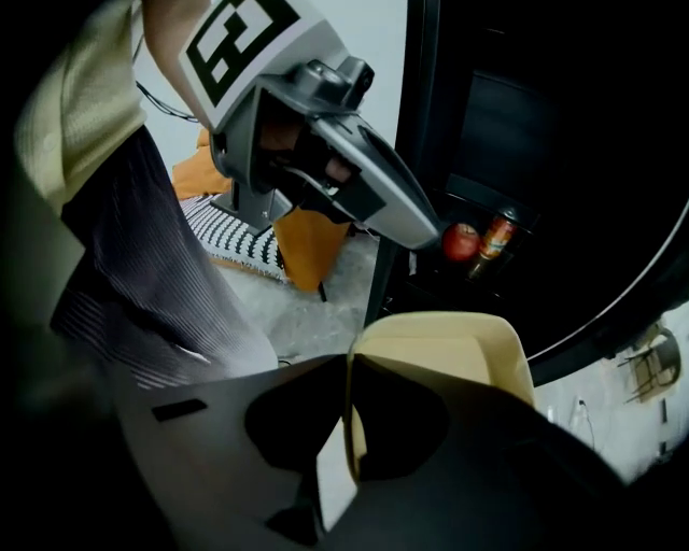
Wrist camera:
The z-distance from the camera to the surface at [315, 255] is 0.52m.
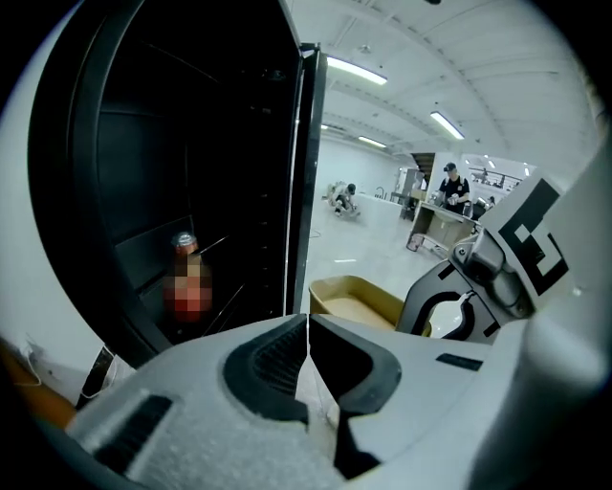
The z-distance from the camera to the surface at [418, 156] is 4.02m.
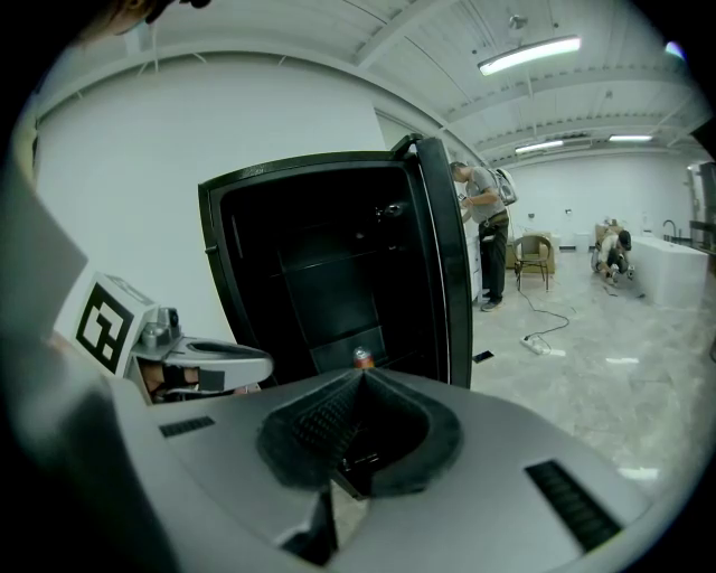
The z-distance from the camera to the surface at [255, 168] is 0.20m.
